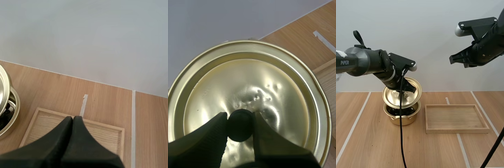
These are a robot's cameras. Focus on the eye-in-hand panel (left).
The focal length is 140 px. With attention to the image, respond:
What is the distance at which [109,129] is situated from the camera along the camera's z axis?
1.284 ft

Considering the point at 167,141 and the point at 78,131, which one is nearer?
the point at 78,131

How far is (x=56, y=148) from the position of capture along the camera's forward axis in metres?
0.063

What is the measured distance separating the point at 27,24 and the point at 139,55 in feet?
0.987

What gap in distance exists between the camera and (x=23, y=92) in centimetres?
44.9

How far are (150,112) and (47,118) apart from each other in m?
0.329

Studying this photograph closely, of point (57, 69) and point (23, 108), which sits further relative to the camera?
point (57, 69)

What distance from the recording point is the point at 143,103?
45.9 cm

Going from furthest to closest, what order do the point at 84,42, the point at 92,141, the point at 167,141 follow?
the point at 167,141 → the point at 84,42 → the point at 92,141

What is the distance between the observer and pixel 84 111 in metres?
0.427

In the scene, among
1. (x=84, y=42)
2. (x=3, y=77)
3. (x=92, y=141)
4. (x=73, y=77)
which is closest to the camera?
(x=92, y=141)

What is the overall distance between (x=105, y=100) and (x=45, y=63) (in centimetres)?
24.0

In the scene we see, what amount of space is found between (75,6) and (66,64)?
195mm

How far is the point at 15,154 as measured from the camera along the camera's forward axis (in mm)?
50

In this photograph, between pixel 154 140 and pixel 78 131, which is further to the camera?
pixel 154 140

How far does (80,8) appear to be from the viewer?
28.5 cm

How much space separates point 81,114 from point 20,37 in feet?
0.939

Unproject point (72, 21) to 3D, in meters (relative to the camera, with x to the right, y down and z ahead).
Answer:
(-0.025, -0.144, 0.315)

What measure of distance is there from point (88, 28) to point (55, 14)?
0.081 metres

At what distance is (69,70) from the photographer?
47.0 cm

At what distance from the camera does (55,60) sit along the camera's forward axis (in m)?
0.442

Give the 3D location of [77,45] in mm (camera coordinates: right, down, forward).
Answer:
(-16, -105, 372)

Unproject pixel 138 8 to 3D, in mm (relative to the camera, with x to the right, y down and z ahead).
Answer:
(107, -147, 259)
